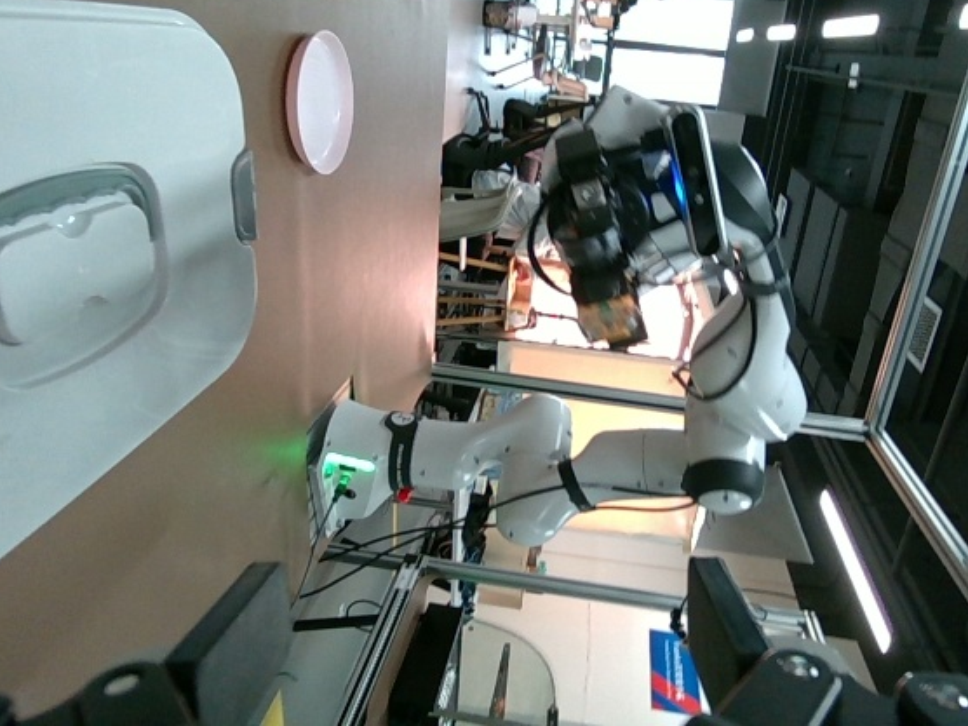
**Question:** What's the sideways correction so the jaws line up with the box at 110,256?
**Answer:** Left by 8.2in.

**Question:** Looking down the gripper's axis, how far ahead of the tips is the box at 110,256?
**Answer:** 7.4in.

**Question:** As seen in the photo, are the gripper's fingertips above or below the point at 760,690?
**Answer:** Above.

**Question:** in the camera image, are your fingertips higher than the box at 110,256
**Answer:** No.

